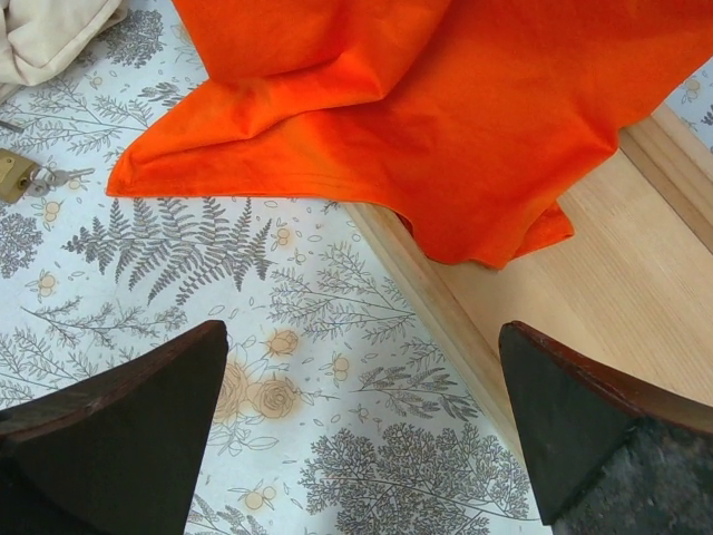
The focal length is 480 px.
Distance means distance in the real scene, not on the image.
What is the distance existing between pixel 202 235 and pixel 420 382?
198 mm

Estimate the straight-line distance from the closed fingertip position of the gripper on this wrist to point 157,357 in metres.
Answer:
0.06

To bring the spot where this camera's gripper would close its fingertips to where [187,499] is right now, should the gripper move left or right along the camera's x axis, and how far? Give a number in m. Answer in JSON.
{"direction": "left", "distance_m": 0.044}

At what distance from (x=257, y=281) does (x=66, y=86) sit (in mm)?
241

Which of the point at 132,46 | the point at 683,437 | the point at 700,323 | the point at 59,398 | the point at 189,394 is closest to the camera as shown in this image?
the point at 683,437

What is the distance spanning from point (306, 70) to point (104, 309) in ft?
0.74

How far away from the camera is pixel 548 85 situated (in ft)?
1.22

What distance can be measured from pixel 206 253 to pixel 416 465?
0.22 metres

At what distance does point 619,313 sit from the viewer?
1.159ft

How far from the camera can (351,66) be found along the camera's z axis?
0.34m

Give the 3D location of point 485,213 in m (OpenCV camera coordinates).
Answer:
(0.097, -0.041, 0.361)

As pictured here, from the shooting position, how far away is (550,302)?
35.5 centimetres

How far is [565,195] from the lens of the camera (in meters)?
0.38

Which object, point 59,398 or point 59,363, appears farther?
point 59,363

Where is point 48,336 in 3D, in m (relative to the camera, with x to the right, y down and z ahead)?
(-0.222, 0.049, 0.348)

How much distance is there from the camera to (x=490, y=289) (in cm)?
35.7

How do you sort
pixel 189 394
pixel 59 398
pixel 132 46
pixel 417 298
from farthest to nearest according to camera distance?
pixel 132 46, pixel 417 298, pixel 189 394, pixel 59 398

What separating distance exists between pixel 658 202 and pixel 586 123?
3.43 inches

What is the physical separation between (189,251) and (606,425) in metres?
0.34

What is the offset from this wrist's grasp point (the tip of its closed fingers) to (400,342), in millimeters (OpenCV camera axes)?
(30, 35, 201)

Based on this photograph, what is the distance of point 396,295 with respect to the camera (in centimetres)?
36.0

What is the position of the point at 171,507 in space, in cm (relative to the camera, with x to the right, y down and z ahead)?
(-4.2, 5.4, 10.8)

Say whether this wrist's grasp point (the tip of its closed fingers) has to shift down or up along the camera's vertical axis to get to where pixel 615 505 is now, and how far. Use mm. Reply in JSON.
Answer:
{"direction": "down", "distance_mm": 21}

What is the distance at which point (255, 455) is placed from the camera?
327mm

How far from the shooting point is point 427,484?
0.32 m

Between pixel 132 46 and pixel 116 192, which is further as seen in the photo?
pixel 132 46

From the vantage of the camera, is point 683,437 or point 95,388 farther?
point 95,388
